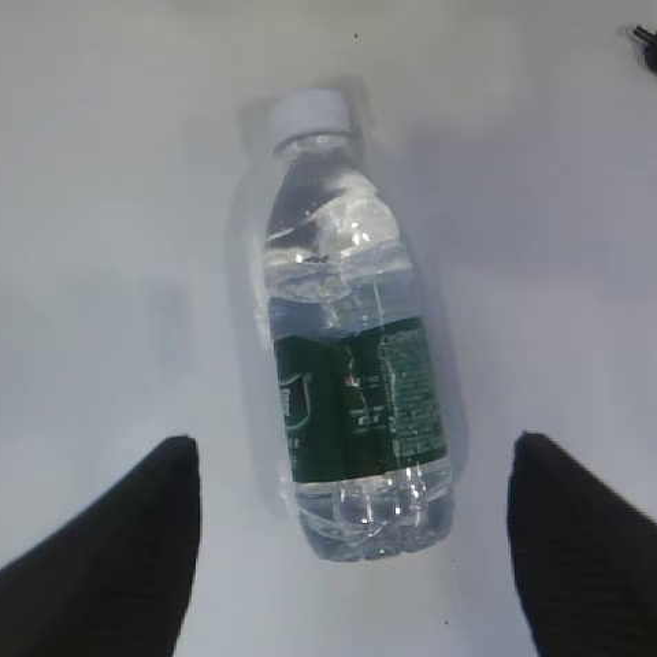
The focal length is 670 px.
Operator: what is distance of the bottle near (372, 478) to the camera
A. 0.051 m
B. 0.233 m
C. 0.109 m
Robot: B.
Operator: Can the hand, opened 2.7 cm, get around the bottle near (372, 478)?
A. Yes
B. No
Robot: B.
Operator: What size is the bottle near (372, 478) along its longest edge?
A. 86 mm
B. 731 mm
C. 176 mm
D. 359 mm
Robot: C.
